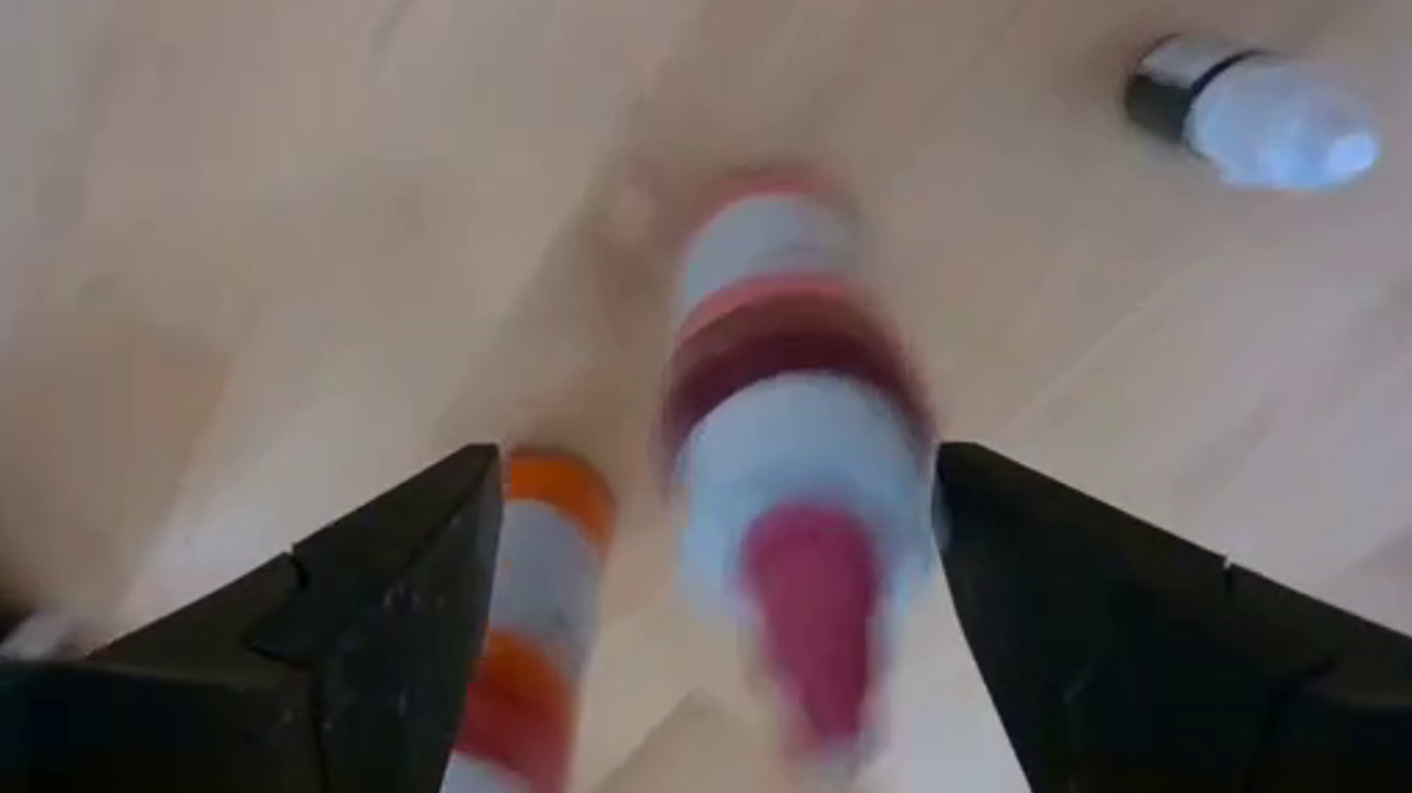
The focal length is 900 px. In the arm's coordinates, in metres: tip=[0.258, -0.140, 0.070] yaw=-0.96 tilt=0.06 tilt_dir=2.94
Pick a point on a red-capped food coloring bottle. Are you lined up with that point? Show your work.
Red-capped food coloring bottle: at (799, 429)
Spot straight below the gripper: (690, 483)
Offset right in the picture ≈ 0.011 m
Offset up in the picture ≈ 0.009 m
Picture right, in the arm's axes = (cos(yaw), sin(yaw)) = (cos(-0.96), sin(-0.96)) = (0.574, -0.819)
Picture up, in the arm's axes = (-sin(yaw), cos(yaw)) = (0.819, 0.574)
Move = offset right × picture right + offset up × picture up = 0.011 × (0.574, -0.819) + 0.009 × (0.819, 0.574) = (0.014, -0.004) m
New position = tip + move = (0.258, -0.140) + (0.014, -0.004) = (0.272, -0.144) m
Length of the move = √(0.014² + (-0.004)²) = 0.015 m
Lined up (within 0.02 m)? 0.015 < 0.02, so yes
